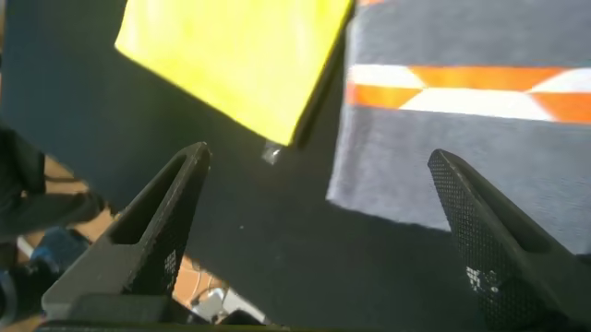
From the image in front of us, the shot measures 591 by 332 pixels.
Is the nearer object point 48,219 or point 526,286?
point 526,286

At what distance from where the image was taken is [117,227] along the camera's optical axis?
3.22 inches

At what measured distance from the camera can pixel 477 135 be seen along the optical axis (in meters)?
0.228

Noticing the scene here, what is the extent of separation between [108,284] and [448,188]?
0.359ft

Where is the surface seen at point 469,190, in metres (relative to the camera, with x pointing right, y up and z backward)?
(0.057, -0.007, -0.097)

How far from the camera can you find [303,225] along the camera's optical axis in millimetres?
310

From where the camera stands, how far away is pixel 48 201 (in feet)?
3.544

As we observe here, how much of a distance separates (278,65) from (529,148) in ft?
0.731

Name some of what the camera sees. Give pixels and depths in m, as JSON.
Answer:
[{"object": "grey towel", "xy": [480, 158], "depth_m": 0.229}]

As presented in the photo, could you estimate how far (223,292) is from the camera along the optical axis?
14.98 inches

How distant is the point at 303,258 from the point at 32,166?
4.030 feet

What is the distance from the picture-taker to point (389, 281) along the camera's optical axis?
277mm

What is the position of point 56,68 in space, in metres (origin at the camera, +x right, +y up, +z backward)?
(-0.378, 0.161, -0.473)

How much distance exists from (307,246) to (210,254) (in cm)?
13.3

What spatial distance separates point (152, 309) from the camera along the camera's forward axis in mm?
61

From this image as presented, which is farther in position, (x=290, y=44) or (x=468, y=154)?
(x=290, y=44)

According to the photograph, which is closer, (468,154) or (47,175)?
(468,154)

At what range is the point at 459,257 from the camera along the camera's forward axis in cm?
25.0
